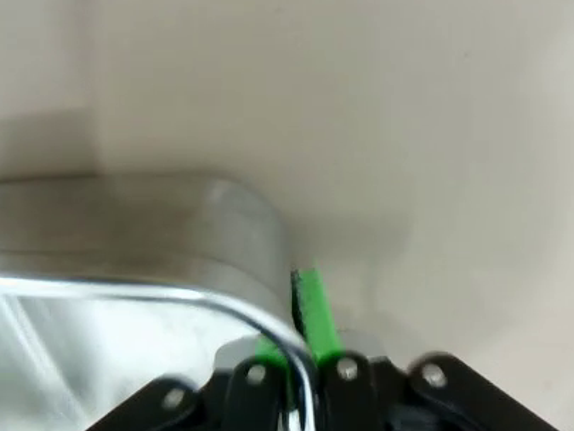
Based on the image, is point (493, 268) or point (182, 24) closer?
point (182, 24)

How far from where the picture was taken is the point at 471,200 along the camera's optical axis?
140 mm

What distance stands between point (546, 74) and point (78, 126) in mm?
122

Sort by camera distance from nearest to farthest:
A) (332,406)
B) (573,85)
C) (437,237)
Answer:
(332,406)
(573,85)
(437,237)

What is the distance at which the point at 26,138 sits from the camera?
12.8cm

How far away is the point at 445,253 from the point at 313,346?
5.8 centimetres

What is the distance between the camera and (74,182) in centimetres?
13.6

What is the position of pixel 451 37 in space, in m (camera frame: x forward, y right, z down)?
(0.113, 0.039, -0.042)

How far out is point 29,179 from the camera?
0.14 meters

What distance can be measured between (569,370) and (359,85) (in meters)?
0.16

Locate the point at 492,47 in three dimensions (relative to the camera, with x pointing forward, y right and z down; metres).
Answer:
(0.114, 0.050, -0.041)

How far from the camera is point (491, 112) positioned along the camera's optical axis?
124mm

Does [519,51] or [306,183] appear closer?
[519,51]

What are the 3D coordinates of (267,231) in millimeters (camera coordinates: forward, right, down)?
(132, -5, 4)

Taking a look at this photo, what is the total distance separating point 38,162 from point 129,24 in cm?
4.9

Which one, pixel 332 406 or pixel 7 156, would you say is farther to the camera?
pixel 7 156

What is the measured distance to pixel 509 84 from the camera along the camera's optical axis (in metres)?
0.12

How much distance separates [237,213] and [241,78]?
3.4 cm

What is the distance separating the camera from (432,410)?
0.10m

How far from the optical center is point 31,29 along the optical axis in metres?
0.11

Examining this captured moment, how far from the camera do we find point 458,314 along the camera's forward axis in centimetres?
16.9

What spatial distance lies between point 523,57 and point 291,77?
2.30 inches

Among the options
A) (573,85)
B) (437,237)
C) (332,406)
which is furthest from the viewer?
(437,237)
